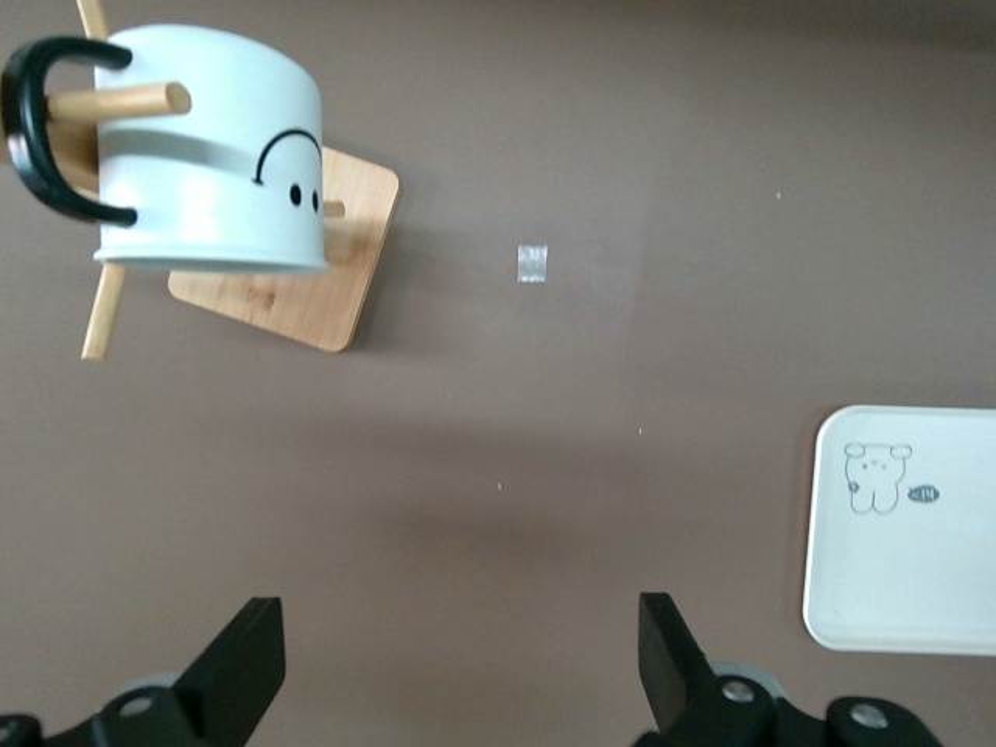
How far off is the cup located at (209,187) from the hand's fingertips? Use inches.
7.1 in.
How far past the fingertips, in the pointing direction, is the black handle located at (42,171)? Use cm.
4.4 cm.
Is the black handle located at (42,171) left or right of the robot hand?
Left.
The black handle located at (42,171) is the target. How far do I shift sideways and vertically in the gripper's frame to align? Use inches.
5.6 in to the left and 5.0 in up.
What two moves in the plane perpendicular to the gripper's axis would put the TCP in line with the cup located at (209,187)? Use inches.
4.0 in to the left and 5.1 in up.
